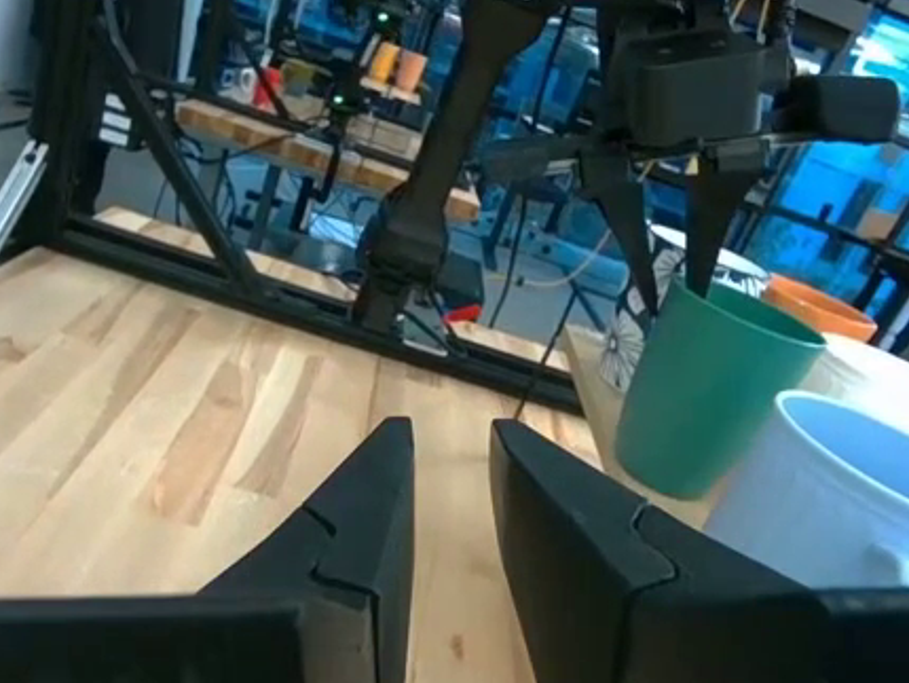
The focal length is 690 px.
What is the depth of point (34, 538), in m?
0.382
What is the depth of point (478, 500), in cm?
56.1
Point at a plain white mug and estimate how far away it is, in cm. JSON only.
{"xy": [859, 510], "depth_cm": 21.3}
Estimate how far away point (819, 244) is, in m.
4.630
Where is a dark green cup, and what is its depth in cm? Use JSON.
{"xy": [732, 352], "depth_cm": 32.0}
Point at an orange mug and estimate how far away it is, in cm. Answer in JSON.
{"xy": [844, 320], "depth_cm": 44.3}
